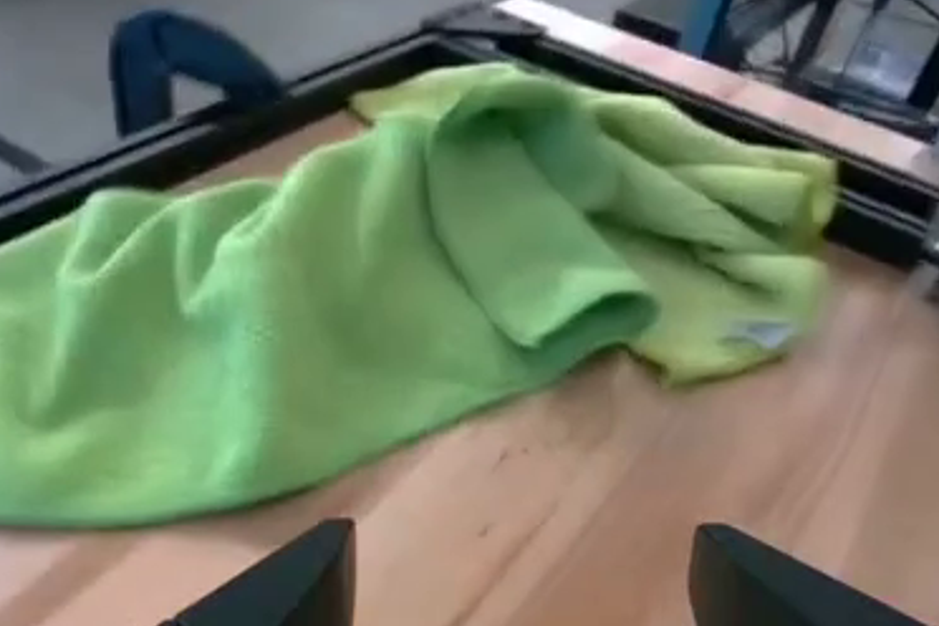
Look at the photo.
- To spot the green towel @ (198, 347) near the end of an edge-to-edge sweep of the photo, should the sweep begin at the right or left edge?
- right
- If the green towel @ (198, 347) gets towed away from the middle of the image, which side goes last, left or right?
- right
